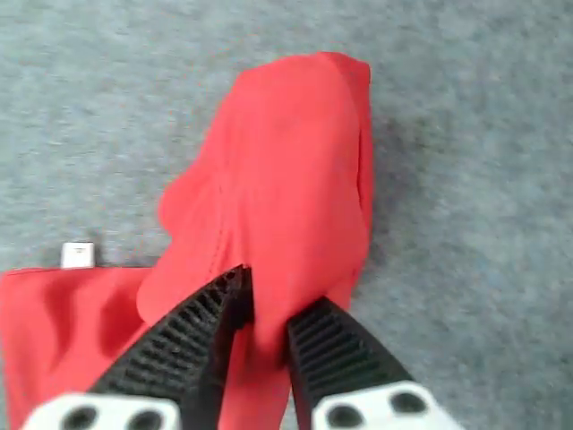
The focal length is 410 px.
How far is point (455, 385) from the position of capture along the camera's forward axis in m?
0.226

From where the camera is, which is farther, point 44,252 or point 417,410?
point 44,252

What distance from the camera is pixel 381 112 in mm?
208

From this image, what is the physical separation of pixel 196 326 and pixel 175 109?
157mm

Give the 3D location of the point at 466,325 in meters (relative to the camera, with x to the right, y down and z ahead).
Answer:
(0.100, 0.062, 0.220)

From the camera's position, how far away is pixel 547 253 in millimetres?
205

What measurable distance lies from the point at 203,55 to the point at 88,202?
0.364 feet

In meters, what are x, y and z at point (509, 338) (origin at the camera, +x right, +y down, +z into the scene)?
(0.122, 0.068, 0.217)

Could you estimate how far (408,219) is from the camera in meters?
0.216

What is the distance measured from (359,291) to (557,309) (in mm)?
100

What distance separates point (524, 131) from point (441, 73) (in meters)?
0.050

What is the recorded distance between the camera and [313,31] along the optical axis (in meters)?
0.209

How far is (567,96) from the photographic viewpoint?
0.197m

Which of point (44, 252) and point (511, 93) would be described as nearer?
point (511, 93)

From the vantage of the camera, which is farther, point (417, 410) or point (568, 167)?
point (568, 167)

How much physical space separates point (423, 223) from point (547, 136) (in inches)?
2.83

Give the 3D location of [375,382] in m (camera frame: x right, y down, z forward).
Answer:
(0.020, 0.036, 0.085)

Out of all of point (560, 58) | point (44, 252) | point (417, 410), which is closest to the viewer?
point (417, 410)

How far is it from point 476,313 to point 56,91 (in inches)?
10.48

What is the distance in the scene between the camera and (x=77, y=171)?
24.2cm

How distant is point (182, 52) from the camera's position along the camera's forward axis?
222 mm

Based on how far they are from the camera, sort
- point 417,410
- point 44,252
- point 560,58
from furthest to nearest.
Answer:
point 44,252, point 560,58, point 417,410

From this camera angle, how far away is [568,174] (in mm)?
202
